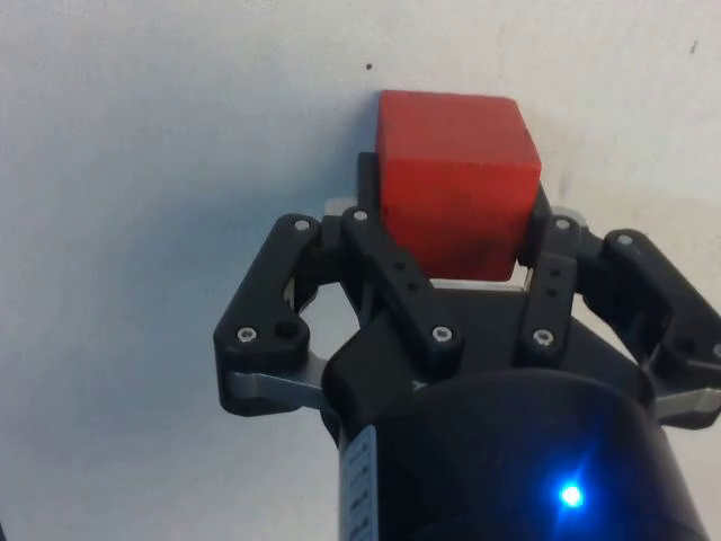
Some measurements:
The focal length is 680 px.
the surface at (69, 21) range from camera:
23.3 cm
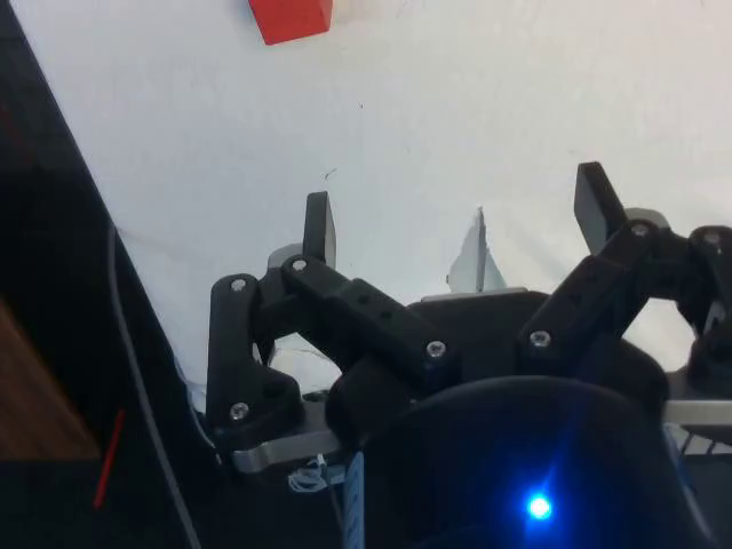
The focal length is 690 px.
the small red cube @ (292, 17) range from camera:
49.8 cm
